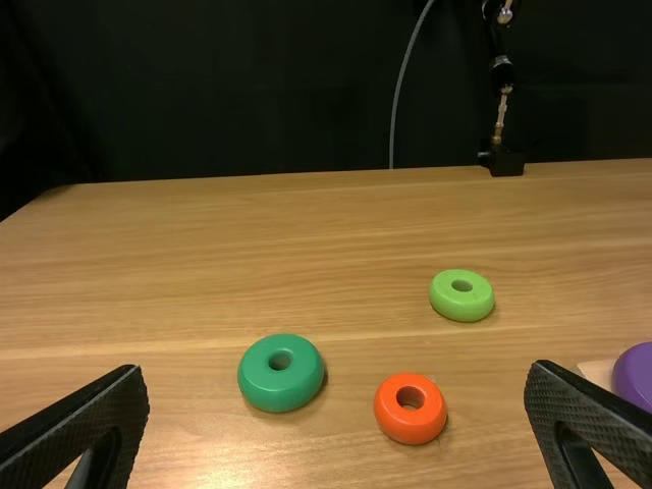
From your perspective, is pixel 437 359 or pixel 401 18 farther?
pixel 401 18

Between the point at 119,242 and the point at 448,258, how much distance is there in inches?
14.22

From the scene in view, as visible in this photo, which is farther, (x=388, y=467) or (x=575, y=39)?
(x=575, y=39)

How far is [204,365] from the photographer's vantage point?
29.2 cm

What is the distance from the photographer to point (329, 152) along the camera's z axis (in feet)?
2.325

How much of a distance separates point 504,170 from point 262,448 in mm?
502

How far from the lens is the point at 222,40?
61.1 cm

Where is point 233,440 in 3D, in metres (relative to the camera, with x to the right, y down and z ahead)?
(-0.058, 0.120, 0.239)

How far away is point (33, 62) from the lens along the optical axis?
60.8 cm

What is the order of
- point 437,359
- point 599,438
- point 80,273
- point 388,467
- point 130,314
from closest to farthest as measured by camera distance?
point 599,438, point 388,467, point 437,359, point 130,314, point 80,273

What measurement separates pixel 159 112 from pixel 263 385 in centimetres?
57.1

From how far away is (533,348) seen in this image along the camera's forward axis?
29.3 centimetres

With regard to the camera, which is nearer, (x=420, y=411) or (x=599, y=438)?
(x=599, y=438)

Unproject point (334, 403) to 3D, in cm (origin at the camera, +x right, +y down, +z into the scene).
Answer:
(0.4, 10.5, 25.9)

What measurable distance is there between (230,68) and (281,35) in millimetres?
96

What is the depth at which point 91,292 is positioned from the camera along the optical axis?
37.2 centimetres

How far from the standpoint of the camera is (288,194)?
0.548m

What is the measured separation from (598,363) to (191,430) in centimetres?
26.4

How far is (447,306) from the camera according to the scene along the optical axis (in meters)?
0.317

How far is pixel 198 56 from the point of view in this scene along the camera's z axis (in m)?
0.622

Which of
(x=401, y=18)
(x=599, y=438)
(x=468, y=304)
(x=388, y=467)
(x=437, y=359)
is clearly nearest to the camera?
(x=599, y=438)

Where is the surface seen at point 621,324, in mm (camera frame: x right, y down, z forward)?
(232, 65, 312)

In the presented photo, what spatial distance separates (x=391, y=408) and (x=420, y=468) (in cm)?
3.5
